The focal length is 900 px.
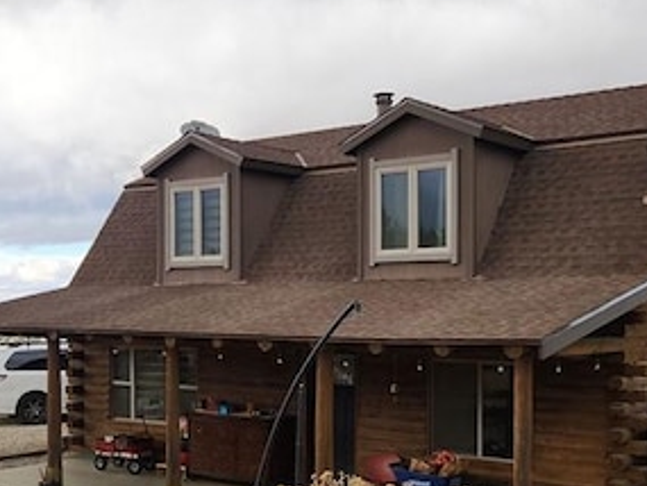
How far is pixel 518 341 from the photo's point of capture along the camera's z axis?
805 cm

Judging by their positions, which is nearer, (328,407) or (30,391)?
(328,407)

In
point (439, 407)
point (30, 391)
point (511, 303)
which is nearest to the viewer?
point (511, 303)

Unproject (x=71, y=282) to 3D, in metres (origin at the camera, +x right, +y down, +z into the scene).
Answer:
(-4.39, 0.71, 15.75)

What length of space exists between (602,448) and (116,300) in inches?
286

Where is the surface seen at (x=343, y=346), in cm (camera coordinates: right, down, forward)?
(24, 121, 1046)

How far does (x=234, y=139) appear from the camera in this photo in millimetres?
15510

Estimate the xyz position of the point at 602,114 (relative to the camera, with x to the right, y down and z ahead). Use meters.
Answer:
(3.75, -1.70, 12.29)

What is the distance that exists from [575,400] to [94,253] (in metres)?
9.25

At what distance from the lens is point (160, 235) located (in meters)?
14.6

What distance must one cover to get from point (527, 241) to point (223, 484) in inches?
219

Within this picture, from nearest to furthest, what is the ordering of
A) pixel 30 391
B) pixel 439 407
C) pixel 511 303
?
1. pixel 511 303
2. pixel 439 407
3. pixel 30 391

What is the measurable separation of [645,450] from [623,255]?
7.28 ft

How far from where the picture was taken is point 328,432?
962 centimetres

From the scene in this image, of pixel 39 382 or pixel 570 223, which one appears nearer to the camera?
pixel 570 223

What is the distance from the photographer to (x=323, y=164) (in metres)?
14.5

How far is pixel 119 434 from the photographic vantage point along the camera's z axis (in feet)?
47.8

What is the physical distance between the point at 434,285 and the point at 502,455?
7.35ft

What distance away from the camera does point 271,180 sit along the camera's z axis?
14.3 m

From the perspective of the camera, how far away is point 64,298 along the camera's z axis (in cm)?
1430

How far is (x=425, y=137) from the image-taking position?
11.7 meters

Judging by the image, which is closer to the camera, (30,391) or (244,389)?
(244,389)

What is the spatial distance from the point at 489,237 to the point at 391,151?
5.66ft
